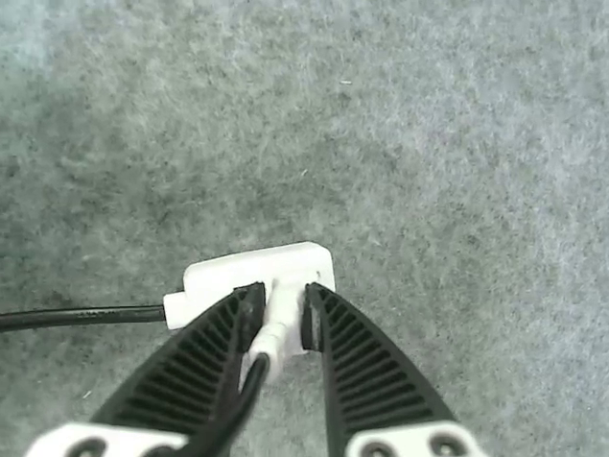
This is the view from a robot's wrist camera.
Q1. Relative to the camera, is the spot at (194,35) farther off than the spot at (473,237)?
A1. No

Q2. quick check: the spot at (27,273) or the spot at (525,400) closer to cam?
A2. The spot at (27,273)

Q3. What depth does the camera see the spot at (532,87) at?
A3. About 19.5 cm

